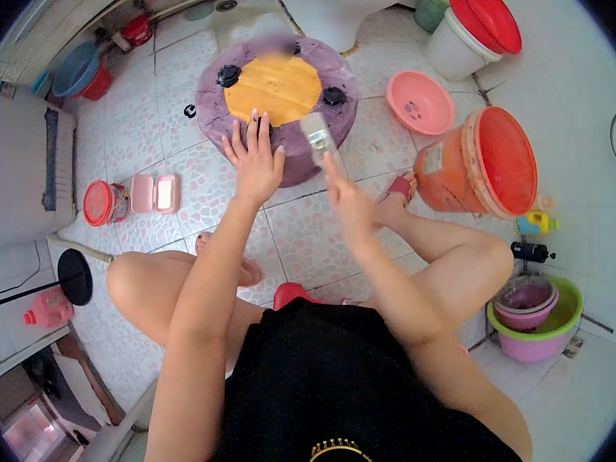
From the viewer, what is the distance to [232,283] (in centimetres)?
31.6

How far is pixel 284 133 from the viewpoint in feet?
1.36

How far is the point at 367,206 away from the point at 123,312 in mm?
416

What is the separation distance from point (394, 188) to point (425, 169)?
0.12 m

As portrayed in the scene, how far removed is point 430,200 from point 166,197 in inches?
35.42

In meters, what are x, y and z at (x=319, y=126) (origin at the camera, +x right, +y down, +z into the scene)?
(0.021, -0.187, 0.392)

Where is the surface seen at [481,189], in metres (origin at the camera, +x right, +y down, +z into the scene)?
(0.419, -0.103, 0.453)

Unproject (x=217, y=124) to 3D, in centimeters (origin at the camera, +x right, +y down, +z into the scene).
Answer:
(-17.0, -20.4, 39.4)

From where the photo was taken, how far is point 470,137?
44.0 centimetres

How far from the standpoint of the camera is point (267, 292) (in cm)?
75.3

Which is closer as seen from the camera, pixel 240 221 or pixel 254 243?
pixel 240 221

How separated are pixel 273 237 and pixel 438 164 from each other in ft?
1.87

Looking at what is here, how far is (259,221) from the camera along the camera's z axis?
75.0cm

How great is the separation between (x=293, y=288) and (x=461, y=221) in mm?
681

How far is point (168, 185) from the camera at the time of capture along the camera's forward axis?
67.2cm

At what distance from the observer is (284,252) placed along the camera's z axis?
2.488 feet

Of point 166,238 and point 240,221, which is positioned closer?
point 240,221

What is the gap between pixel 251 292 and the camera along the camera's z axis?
745 mm

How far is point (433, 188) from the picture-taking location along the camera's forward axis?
0.68 metres

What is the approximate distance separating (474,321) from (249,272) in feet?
3.19
